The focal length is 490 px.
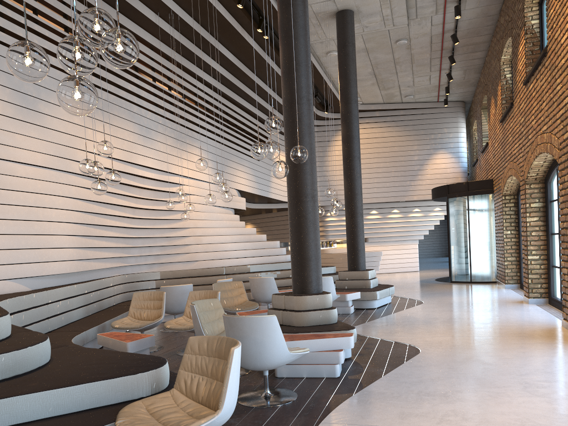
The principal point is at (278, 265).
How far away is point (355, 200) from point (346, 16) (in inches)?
146

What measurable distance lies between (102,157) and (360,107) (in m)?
11.7

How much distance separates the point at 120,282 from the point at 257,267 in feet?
10.3

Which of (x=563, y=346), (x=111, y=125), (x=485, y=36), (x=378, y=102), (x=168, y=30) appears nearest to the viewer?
(x=563, y=346)

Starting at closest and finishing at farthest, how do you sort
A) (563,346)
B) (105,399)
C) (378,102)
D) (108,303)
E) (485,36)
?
(105,399)
(563,346)
(108,303)
(485,36)
(378,102)

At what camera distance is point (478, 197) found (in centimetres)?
1314

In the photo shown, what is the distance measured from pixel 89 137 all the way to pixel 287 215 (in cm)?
1299

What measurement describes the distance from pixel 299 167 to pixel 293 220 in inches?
24.8

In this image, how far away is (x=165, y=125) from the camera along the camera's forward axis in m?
9.60

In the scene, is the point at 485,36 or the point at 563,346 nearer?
the point at 563,346

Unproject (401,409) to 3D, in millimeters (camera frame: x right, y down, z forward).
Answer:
(949, 1100, 3756)

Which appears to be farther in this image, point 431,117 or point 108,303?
point 431,117

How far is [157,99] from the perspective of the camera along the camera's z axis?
9356mm

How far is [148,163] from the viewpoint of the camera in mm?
8946

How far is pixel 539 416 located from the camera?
11.3ft

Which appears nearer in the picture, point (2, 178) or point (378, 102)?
point (2, 178)

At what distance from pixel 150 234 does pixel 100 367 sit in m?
6.85

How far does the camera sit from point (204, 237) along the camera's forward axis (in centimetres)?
1082

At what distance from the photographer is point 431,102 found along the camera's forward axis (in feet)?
57.4

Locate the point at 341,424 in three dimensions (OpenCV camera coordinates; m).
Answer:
(0.46, 1.14, 3.52)

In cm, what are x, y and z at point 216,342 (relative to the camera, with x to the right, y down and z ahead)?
(-39, 48, 305)

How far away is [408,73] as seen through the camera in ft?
47.0

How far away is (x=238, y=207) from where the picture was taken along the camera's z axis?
1290 cm
